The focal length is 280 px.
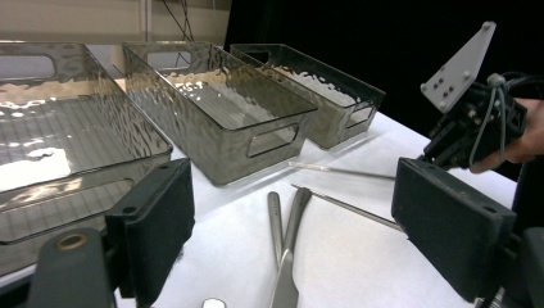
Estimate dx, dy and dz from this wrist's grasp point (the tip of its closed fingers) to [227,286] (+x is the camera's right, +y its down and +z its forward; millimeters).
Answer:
(-45, 99, 110)

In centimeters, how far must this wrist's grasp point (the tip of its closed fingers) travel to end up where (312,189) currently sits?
24.4

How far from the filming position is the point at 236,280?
230 mm

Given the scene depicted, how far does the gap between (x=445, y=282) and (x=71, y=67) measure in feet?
1.682

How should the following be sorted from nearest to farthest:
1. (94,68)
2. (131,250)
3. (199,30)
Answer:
(131,250) → (94,68) → (199,30)

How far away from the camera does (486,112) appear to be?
0.874ft

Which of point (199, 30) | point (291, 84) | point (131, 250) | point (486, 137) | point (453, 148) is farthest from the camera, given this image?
point (199, 30)

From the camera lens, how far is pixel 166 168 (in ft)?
0.291

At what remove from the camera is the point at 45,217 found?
0.763ft

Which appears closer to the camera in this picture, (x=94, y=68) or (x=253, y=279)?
(x=253, y=279)

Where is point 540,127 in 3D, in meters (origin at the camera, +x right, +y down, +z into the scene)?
(0.252, -0.025, 0.259)

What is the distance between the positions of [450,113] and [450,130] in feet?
0.061

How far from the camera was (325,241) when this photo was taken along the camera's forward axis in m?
0.286

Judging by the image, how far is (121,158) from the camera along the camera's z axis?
1.018 feet

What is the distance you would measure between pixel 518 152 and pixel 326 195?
19.7 cm

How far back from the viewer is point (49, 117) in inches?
13.41

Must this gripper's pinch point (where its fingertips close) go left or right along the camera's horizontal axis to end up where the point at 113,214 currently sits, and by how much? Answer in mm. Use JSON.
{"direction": "left", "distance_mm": 46}

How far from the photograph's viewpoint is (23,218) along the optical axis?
22.8cm

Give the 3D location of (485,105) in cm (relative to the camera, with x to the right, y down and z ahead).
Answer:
(20.7, -4.7, 26.8)

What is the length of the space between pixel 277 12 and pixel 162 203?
121.5cm

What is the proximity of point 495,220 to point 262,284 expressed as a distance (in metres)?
0.202

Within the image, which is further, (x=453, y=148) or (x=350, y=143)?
(x=350, y=143)

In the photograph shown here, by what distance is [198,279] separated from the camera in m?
0.223

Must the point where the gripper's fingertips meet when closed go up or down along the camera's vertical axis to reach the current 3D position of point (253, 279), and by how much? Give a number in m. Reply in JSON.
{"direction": "down", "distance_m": 0.098}

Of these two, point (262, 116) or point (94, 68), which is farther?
point (262, 116)

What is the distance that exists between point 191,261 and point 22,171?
190 millimetres

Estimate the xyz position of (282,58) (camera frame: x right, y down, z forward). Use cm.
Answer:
(2.5, -21.8, 63.1)
